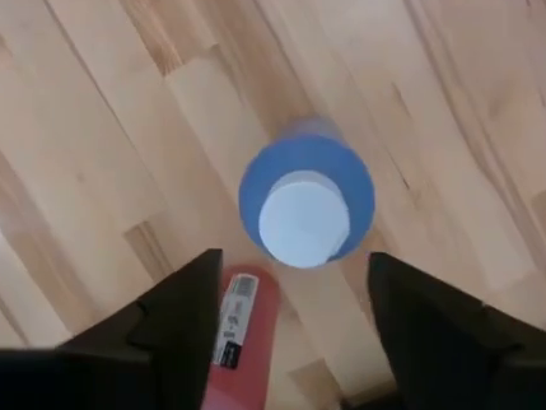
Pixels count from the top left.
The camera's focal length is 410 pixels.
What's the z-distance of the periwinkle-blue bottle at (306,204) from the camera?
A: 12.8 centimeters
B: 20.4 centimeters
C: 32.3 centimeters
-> A
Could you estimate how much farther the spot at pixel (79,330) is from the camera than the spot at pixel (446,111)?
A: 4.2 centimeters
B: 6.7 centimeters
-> B
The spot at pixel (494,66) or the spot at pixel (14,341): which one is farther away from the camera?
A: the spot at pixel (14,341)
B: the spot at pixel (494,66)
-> A
